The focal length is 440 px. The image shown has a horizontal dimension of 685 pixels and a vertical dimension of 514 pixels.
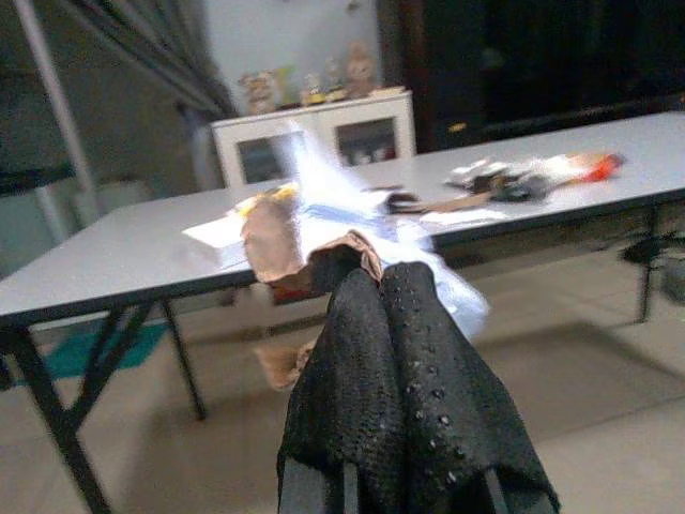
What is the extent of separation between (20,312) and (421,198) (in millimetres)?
629

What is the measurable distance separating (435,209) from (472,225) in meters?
0.089

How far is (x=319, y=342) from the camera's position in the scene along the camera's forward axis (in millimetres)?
77

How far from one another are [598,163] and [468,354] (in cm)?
79.7

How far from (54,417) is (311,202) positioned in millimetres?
772

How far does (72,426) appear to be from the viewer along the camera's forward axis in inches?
28.38

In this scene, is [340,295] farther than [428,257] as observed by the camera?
No

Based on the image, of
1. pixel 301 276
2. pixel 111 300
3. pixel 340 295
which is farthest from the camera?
pixel 111 300

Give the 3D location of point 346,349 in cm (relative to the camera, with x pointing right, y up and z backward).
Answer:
(0.0, -1.5, -6.7)

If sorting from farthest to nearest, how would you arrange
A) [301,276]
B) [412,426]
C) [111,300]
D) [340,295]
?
[111,300]
[301,276]
[340,295]
[412,426]

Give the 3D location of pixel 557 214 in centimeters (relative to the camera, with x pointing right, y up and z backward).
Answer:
(30.0, 5.5, -61.8)

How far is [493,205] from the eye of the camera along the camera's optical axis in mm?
686

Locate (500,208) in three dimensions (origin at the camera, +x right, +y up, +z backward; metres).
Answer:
(0.238, 0.069, -0.672)

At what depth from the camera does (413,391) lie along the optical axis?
0.197ft

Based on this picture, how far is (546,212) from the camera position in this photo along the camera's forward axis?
62.0 cm

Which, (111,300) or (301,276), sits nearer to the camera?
(301,276)

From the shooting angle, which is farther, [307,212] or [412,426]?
[307,212]

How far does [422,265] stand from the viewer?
94mm

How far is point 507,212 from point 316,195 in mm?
571

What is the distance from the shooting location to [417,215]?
70.1 centimetres

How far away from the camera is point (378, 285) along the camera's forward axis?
0.089 m

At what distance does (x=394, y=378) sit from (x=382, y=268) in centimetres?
4.0

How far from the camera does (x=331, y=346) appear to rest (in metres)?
0.070
